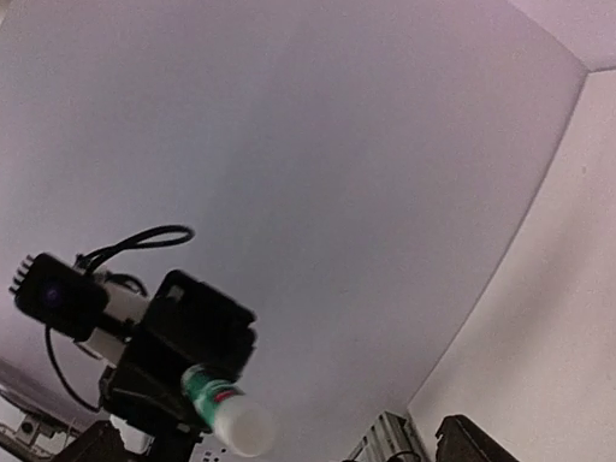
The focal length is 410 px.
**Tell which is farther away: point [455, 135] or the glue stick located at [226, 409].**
I think point [455, 135].

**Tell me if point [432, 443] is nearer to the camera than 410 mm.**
nope

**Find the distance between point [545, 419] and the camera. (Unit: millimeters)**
Around 417 mm.

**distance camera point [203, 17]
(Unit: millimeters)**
Roughly 554 mm.

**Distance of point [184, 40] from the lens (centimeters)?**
About 55.9 cm from the camera.

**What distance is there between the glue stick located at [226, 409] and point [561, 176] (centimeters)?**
Just about 65.5 cm.

